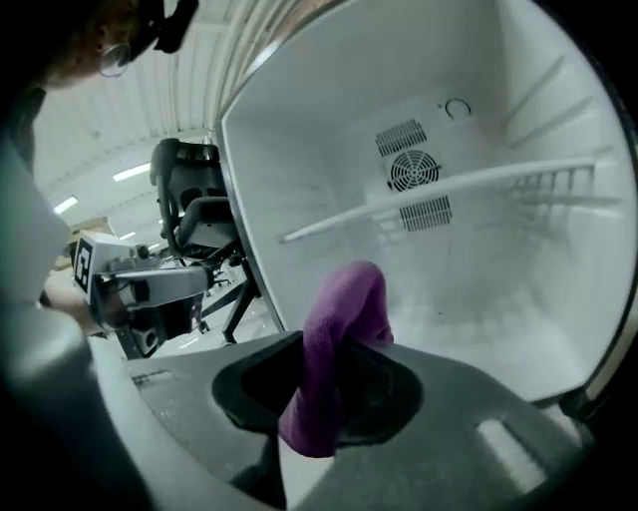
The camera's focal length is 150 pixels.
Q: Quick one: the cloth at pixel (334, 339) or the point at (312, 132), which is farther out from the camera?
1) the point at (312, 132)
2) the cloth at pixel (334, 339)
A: 1
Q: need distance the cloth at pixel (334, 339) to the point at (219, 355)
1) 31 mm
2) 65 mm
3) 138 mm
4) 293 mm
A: 2
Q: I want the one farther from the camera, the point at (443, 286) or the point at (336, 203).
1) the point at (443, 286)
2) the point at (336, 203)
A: 2
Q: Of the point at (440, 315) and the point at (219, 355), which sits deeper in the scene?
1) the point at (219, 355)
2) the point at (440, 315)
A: 2
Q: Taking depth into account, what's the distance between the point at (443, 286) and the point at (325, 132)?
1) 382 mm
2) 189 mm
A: 1
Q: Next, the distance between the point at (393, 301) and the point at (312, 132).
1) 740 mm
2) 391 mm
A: 2
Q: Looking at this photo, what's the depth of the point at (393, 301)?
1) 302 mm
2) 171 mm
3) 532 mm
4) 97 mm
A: 1
